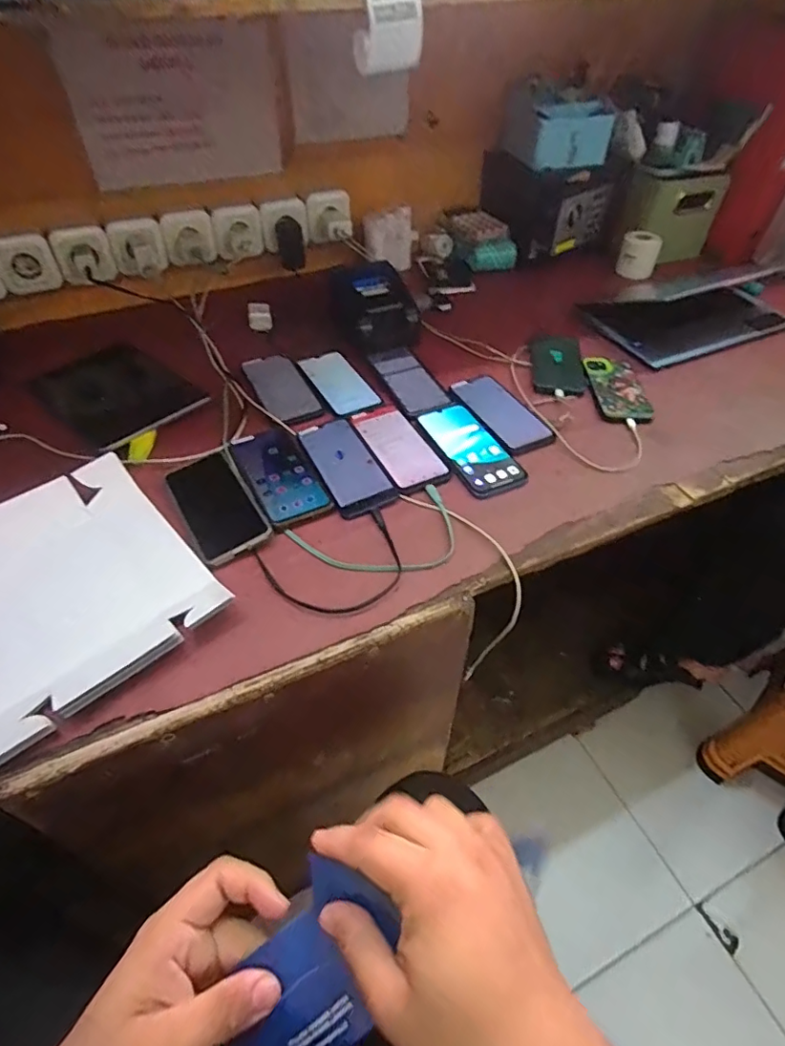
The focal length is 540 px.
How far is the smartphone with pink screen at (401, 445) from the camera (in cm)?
70.3
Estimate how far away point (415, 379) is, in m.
0.80
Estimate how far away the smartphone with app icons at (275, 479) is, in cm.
66.2
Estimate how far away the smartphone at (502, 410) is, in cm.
75.5
